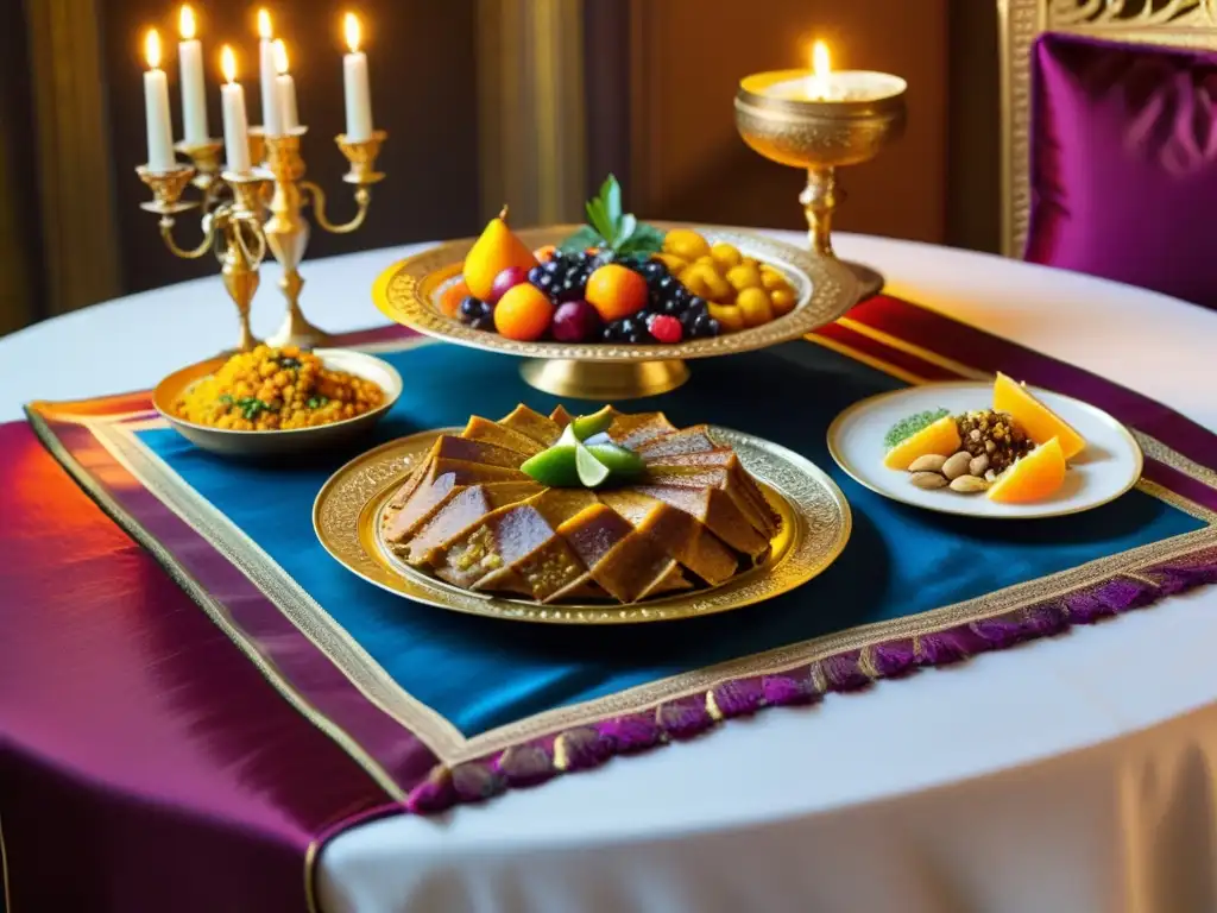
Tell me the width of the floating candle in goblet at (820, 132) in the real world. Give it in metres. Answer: 0.13 m.
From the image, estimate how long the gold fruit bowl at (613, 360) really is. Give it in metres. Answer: 0.36 m.
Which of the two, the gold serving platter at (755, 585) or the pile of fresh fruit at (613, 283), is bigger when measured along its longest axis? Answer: The gold serving platter.
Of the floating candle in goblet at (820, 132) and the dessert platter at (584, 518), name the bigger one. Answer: The dessert platter.
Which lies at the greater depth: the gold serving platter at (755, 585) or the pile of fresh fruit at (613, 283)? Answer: The pile of fresh fruit.
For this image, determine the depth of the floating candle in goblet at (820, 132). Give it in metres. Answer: 1.98 m.
